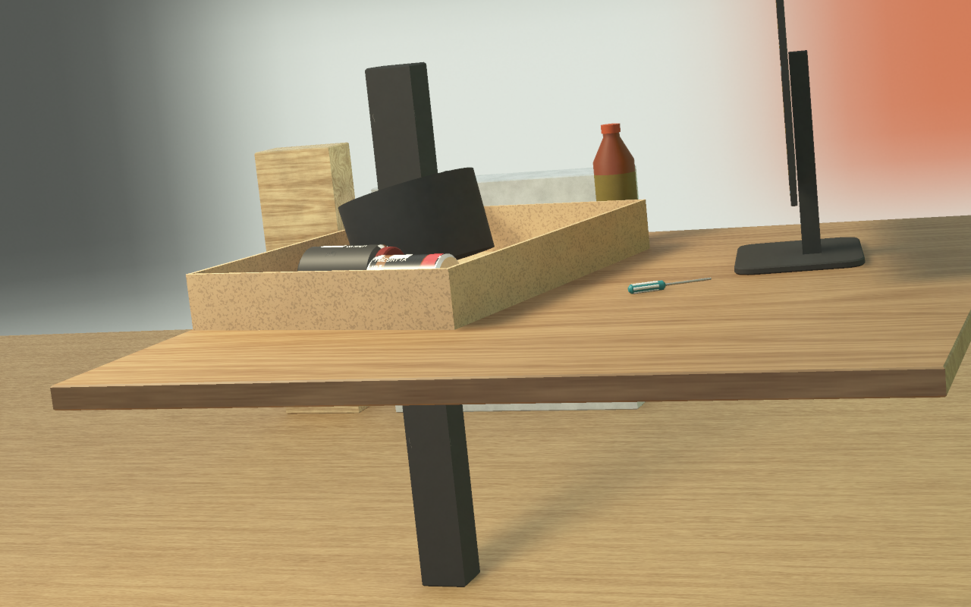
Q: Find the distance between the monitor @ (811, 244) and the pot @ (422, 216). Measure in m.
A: 0.53 metres.
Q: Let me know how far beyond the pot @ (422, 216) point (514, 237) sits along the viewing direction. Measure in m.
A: 0.36 metres.
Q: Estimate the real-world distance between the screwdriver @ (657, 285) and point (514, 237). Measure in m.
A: 0.53 metres.
